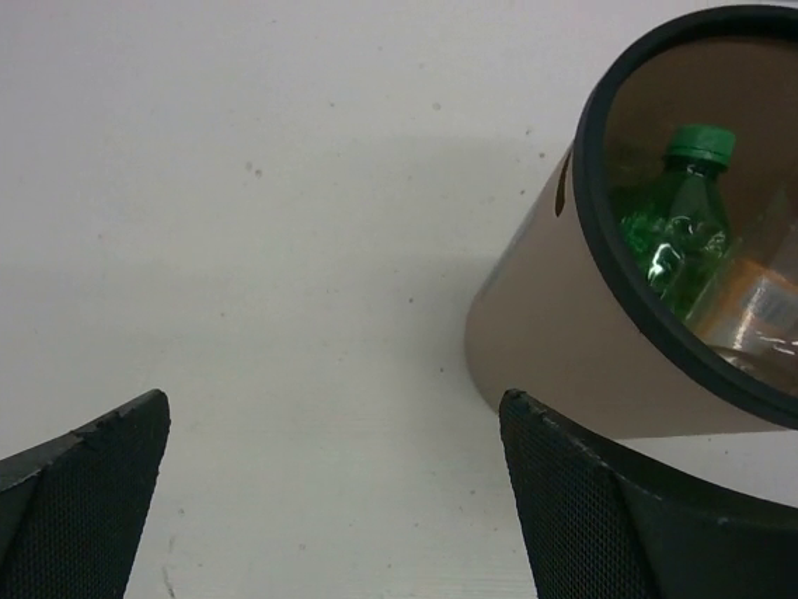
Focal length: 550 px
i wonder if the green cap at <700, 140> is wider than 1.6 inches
no

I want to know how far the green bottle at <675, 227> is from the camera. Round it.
11 inches

